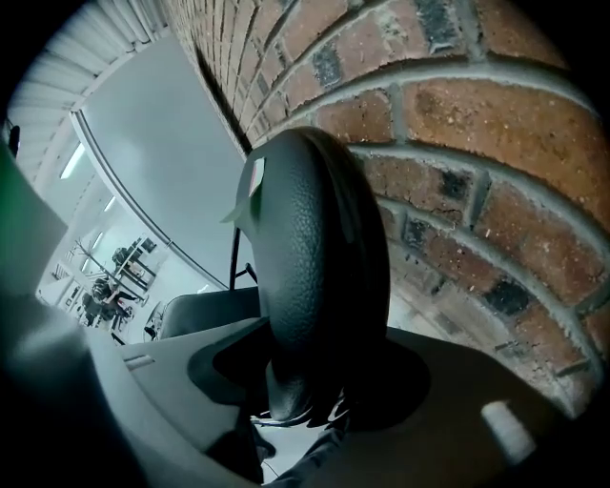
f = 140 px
The distance of the surface at <206, 172> from the surface at <402, 167> is about 0.67m.
The depth of the surface at <437, 227> is 0.10m.
Between the surface at <402, 167> and the surface at <197, 274>, the nearer to the camera turns out to be the surface at <402, 167>.
Straight-line distance, the surface at <437, 227> to the surface at <227, 229>: 0.75m.
From the viewpoint of this photo, the surface at <206, 172> is 0.48m away.
The camera is separated from the surface at <227, 229> by 0.65m.
Comparing how far the surface at <431, 293> and the surface at <213, 284> are from the camera, the farther is the surface at <213, 284>.
